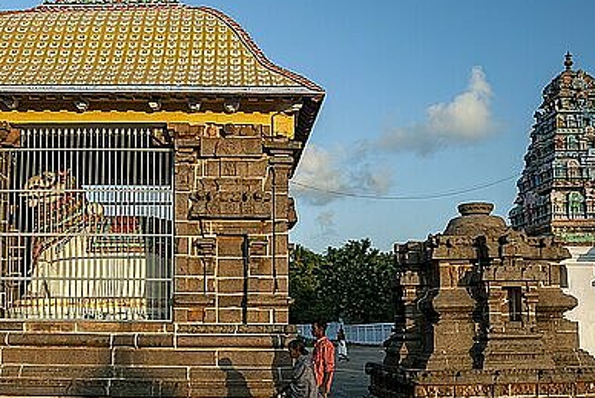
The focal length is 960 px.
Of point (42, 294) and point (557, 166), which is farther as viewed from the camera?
point (557, 166)

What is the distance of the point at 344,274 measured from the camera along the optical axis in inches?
2565

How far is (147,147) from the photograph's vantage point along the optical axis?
44.4 ft

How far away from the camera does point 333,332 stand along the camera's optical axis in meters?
63.8

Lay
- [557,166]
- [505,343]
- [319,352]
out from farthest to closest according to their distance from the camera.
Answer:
1. [557,166]
2. [505,343]
3. [319,352]

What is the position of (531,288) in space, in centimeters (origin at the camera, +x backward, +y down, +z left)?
(-1467, 135, -351)

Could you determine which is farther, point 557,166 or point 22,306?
point 557,166

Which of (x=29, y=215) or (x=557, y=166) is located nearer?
(x=29, y=215)

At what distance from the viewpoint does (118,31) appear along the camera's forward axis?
14392 mm

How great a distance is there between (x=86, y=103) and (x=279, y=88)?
2714mm

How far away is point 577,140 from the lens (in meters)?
52.2

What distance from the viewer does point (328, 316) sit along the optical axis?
66051 mm

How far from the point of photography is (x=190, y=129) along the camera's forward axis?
1334 centimetres

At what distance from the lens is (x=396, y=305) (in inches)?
681

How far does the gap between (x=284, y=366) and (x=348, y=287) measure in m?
52.3

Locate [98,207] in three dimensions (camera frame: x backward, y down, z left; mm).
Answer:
(-13216, 118, 2768)

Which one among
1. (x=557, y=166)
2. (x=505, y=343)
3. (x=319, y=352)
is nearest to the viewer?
(x=319, y=352)

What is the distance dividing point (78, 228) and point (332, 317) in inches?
2130

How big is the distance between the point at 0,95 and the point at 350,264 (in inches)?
2079

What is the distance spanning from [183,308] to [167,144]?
2.31 meters

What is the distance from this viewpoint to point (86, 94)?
42.7 ft

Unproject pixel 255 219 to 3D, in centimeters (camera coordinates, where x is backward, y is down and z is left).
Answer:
(-1305, 28, 58)

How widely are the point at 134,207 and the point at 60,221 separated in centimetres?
108
